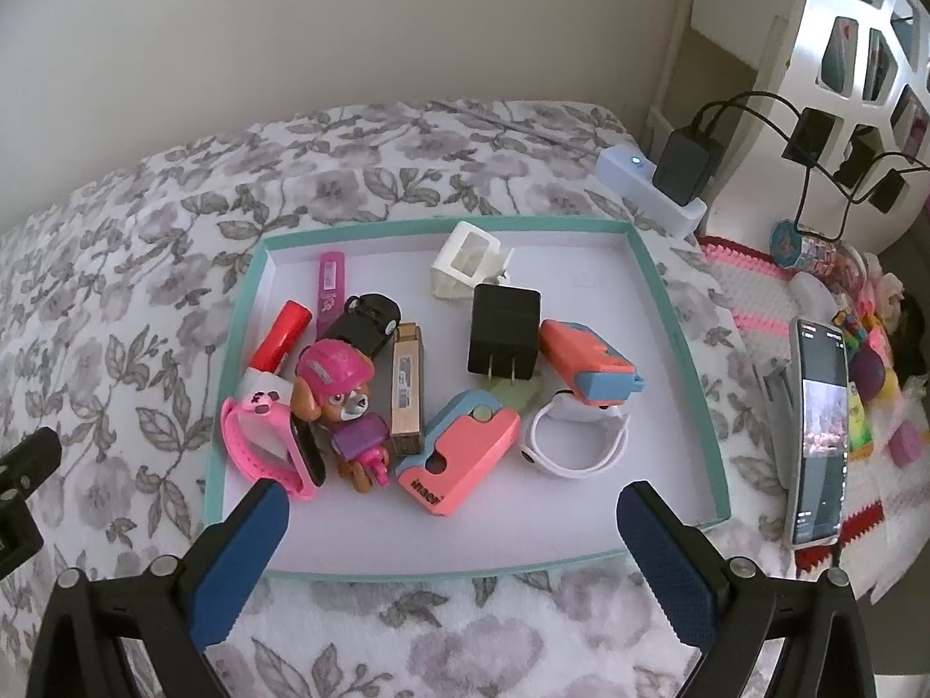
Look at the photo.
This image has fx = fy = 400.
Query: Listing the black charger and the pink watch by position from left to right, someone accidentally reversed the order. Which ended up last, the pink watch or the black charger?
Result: the pink watch
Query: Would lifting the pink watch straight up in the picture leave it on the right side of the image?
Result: no
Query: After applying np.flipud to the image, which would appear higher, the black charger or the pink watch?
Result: the pink watch
